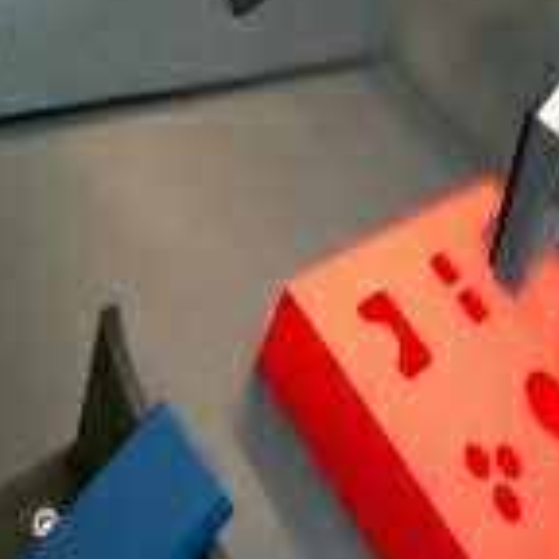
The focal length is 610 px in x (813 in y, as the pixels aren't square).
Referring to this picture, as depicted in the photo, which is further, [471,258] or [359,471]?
[471,258]

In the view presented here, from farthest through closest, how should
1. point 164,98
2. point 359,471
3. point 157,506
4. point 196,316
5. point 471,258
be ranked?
1. point 164,98
2. point 471,258
3. point 196,316
4. point 359,471
5. point 157,506

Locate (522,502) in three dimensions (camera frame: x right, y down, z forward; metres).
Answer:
(0.120, 0.083, 0.294)

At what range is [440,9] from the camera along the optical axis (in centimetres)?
57.4

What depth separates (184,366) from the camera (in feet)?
1.089

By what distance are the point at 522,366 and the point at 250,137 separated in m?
0.233

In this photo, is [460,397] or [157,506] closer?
[157,506]

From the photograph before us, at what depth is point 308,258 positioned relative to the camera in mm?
413

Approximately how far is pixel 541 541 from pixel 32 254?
281 mm

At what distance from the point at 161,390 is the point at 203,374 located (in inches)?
0.97

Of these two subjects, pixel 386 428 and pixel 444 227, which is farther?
pixel 444 227

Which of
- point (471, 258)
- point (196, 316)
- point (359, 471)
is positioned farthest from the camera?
point (471, 258)

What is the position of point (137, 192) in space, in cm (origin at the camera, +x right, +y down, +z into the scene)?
(-8.8, -4.2, 38.9)

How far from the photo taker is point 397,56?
23.76 inches

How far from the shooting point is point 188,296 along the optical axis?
0.358m

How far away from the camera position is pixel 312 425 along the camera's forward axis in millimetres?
326

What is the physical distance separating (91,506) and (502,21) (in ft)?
1.594

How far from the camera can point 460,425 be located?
1.009 feet

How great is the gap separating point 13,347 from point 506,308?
0.920 feet

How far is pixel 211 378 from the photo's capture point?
33.4 cm

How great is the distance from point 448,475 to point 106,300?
7.46 inches

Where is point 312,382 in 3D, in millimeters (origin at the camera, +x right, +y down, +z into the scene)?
(18, 40, 319)

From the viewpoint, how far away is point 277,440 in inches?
12.91
